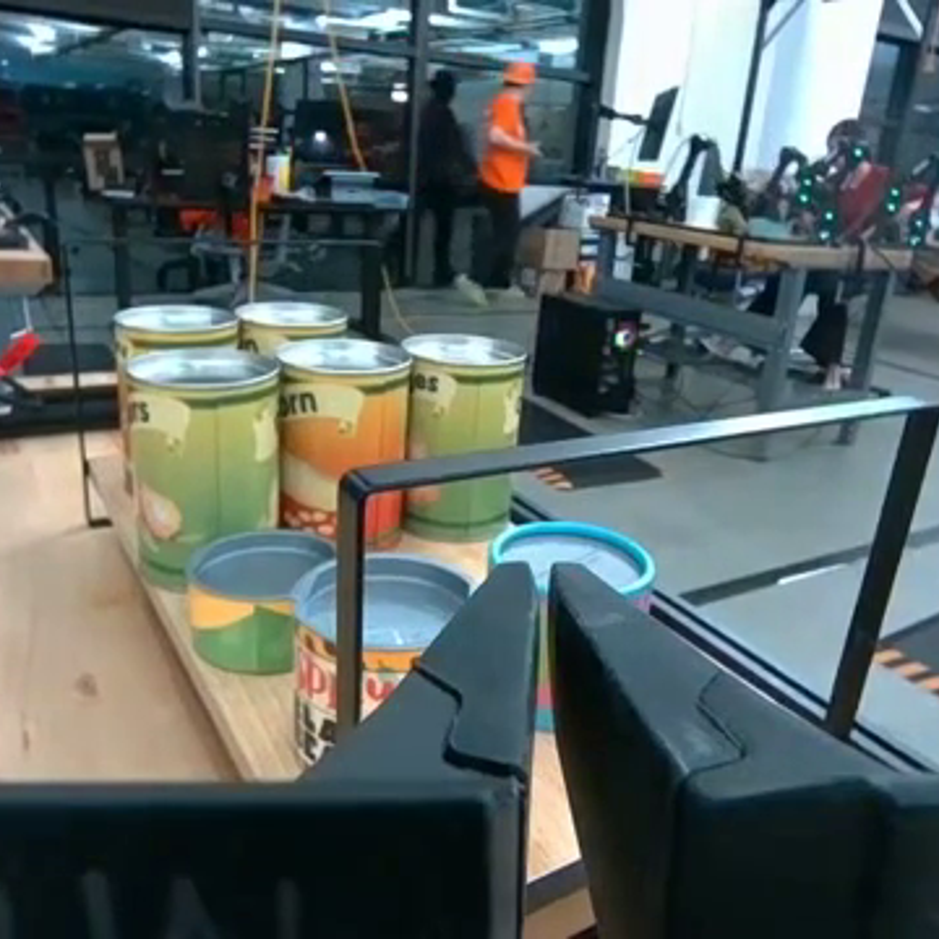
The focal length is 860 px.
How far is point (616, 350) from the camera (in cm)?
413.7
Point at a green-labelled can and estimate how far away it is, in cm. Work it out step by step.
Pixel: (249, 572)
Opposite edges: (260, 533), (260, 671)
Apparent size = 671 - 533 = 138 px
Physical size ≈ 5.7 cm
Distance = focal length × physical size / apparent size = 860 × 5.7 / 138 = 35.5 cm
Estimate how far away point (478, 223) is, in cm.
504.5
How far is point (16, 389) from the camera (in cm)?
73.8
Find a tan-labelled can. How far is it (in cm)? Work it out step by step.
Pixel: (277, 322)
Opposite edges: (241, 328), (345, 328)
Apparent size = 345 - 241 = 104 px
Physical size ≈ 5.9 cm
Distance = focal length × physical size / apparent size = 860 × 5.9 / 104 = 48.8 cm
